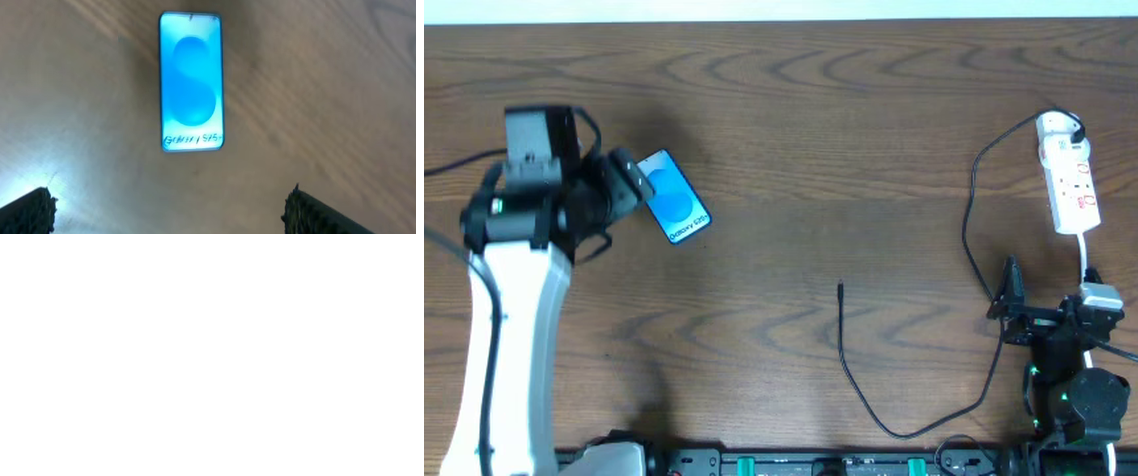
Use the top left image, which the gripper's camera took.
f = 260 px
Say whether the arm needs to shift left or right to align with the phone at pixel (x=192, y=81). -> right
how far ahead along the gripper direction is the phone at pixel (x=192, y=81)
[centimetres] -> 21.4 cm
